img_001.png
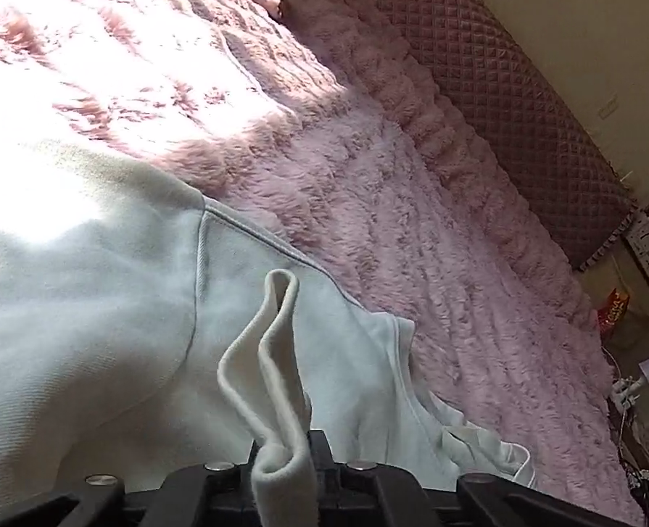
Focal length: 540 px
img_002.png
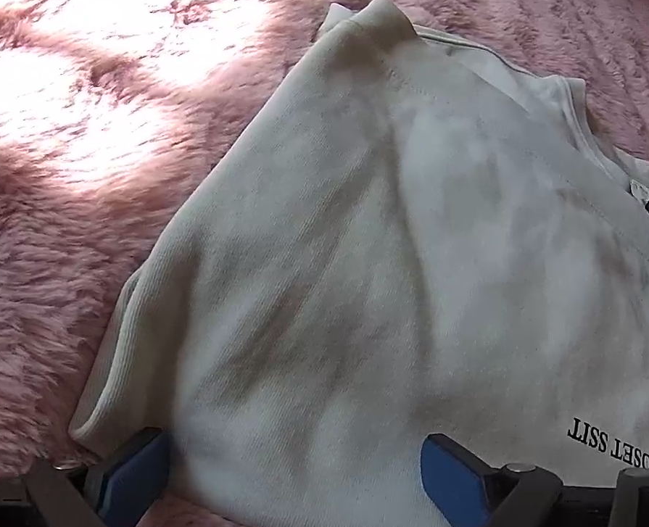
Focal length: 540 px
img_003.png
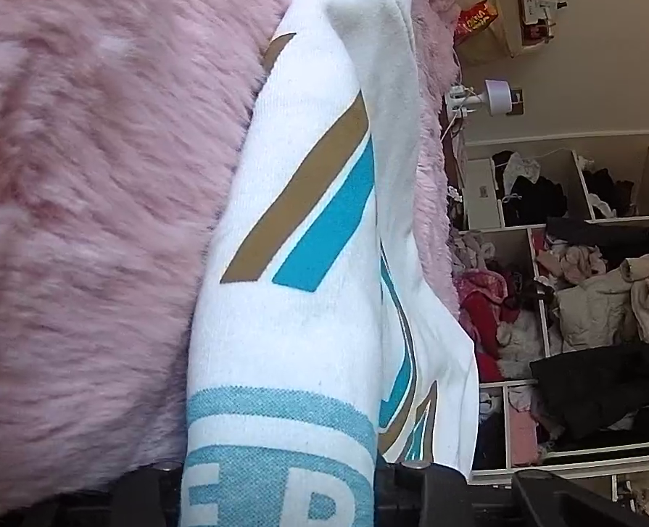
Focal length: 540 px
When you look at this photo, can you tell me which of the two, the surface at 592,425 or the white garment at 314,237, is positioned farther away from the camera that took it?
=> the surface at 592,425
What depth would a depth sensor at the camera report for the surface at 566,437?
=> roughly 200 cm
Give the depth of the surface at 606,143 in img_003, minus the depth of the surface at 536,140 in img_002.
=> 247 cm
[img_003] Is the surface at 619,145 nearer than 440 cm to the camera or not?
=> yes
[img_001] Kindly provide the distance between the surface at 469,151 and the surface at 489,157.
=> roughly 17 cm
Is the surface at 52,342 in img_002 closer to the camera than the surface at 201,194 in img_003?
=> no
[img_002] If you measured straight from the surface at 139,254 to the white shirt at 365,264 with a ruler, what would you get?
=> roughly 7 cm
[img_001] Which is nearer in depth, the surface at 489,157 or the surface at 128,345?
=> the surface at 128,345
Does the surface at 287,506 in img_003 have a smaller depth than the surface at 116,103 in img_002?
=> yes
